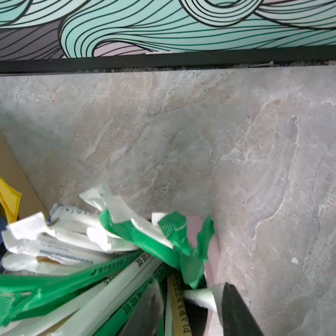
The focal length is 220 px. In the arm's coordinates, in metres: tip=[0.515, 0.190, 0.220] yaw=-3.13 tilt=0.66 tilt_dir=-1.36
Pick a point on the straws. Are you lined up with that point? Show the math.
Straws: at (78, 276)
Where the gripper would land if lowered vertically: (211, 240)
Offset right in the picture ≈ -0.070 m
Offset up in the picture ≈ -0.001 m
Picture right, in the arm's axes = (cos(yaw), sin(yaw)) = (cos(-3.13), sin(-3.13)) = (-1.000, -0.012)
Picture up, in the arm's axes = (-sin(yaw), cos(yaw)) = (0.012, -1.000)
Move = offset right × picture right + offset up × picture up = -0.070 × (-1.000, -0.012) + (-0.001) × (0.012, -1.000) = (0.070, 0.002) m
Goal = tip + move = (0.515, 0.190) + (0.070, 0.002) = (0.585, 0.192) m
Distance to move = √(0.070² + 0.002²) = 0.070 m
Lined up (within 0.02 m)? 0.070 ≥ 0.02, so no
